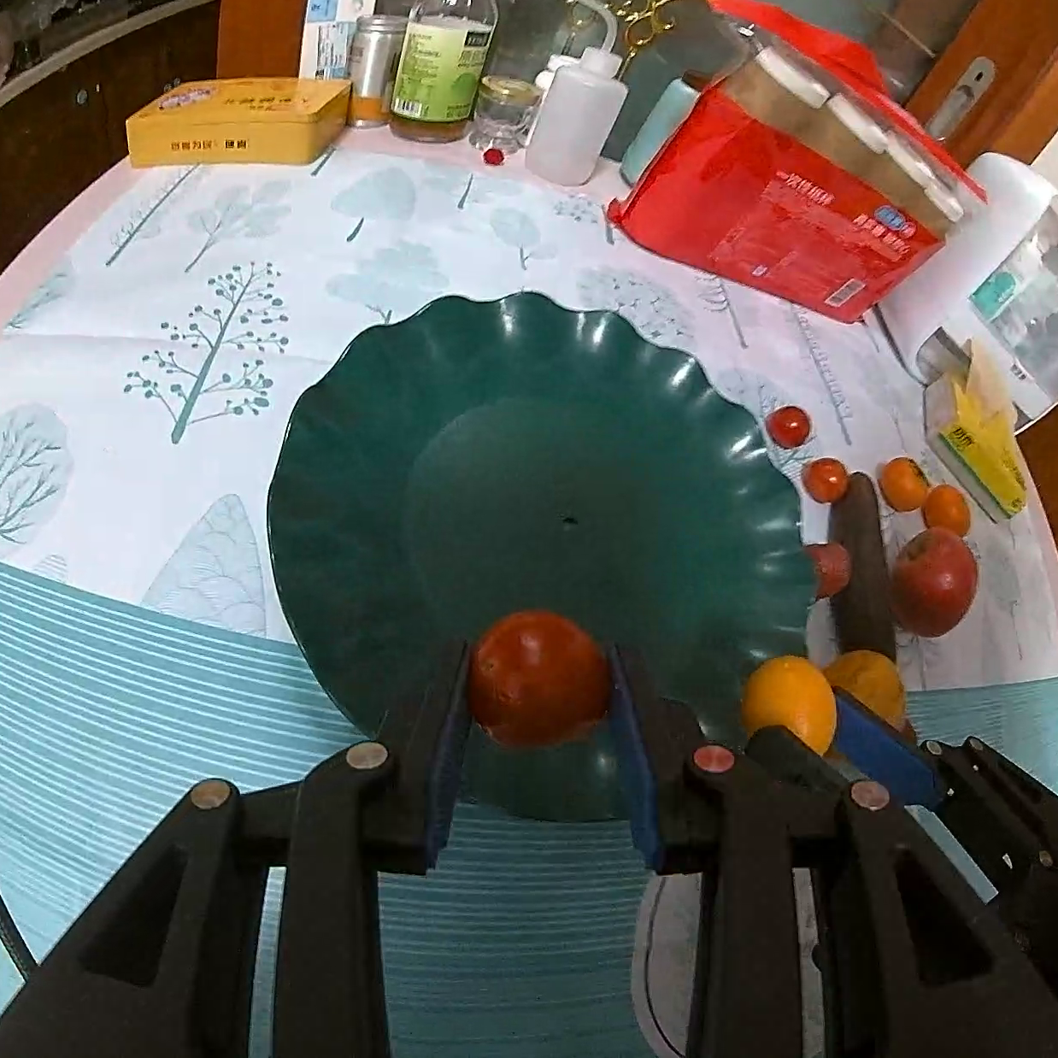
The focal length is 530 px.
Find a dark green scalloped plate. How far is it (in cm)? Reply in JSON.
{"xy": [519, 426], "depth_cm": 23.9}
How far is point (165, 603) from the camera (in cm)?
16.3
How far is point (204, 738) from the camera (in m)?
0.149
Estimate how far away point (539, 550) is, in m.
0.214
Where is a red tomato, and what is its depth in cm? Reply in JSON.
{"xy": [536, 674], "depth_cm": 10.5}
